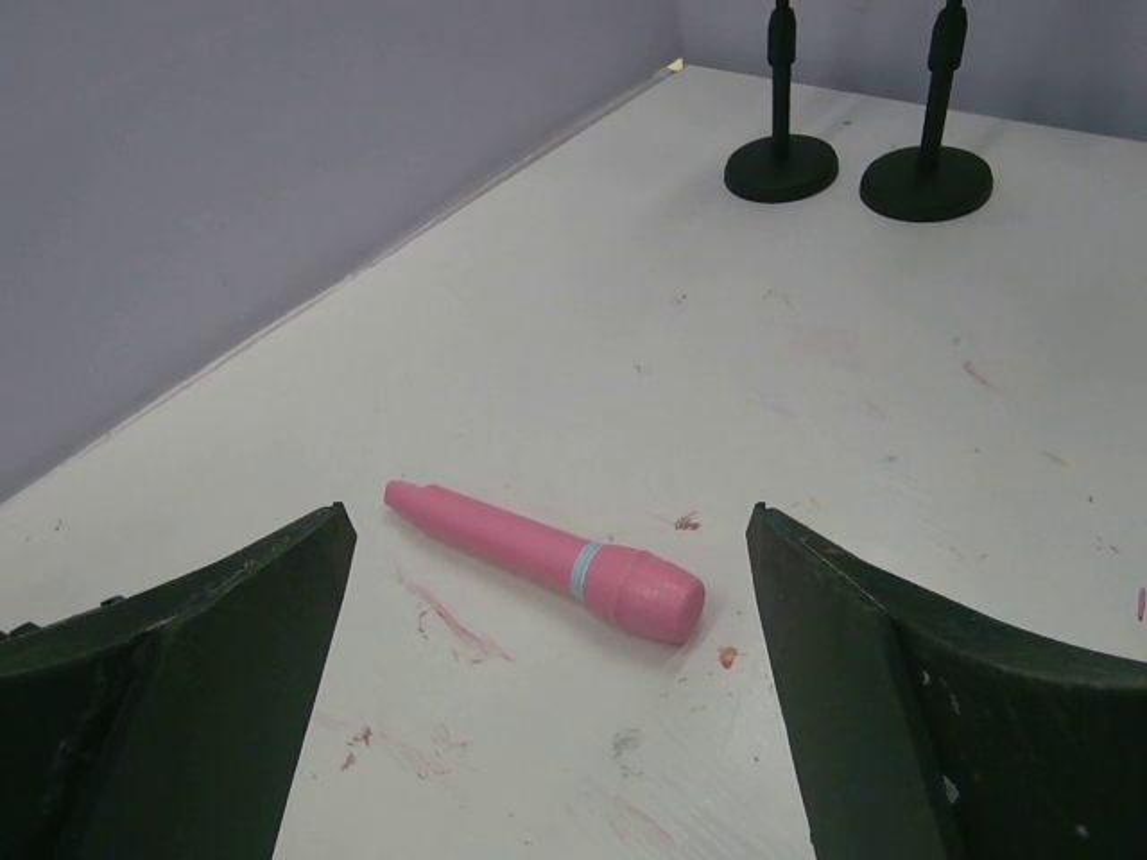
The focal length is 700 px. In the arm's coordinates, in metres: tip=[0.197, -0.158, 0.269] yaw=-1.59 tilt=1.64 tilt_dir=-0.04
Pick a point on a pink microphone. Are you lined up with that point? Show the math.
Pink microphone: pixel (635, 590)
Where the gripper would land if it went straight down: (676, 846)
Error right in the image: about -0.007 m
Error up in the image: about 0.115 m
Image right, in the arm's axes = (cos(yaw), sin(yaw)) = (cos(-1.59), sin(-1.59)) = (-0.019, -1.000)
Image up, in the arm's axes = (-sin(yaw), cos(yaw)) = (1.000, -0.019)
Move = error right * image right + error up * image up = -0.007 * (-0.019, -1.000) + 0.115 * (1.000, -0.019) = (0.115, 0.005) m
New position = tip + move = (0.197, -0.158) + (0.115, 0.005) = (0.312, -0.153) m
Distance to move = sqrt(0.115^2 + 0.005^2) = 0.115 m
Lined up (within 0.02 m)? 0.115 >= 0.02, so no
